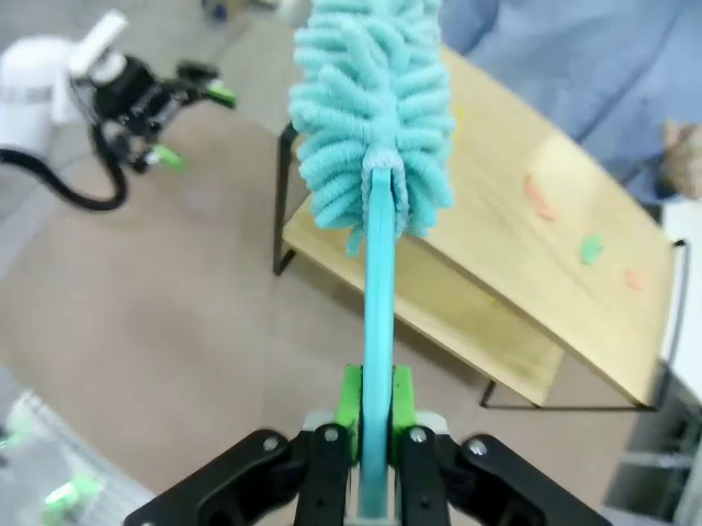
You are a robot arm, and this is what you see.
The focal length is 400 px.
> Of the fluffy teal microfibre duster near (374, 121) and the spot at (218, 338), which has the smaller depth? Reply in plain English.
Between the fluffy teal microfibre duster near (374, 121) and the spot at (218, 338), the one more in the foreground is the fluffy teal microfibre duster near (374, 121).
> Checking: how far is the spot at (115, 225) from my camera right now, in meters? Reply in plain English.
From the lens, the spot at (115, 225) is about 0.568 m away.
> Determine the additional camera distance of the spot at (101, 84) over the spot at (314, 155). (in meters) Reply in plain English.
Taking the spot at (314, 155) as the reference, the spot at (101, 84) is farther away by 0.188 m.
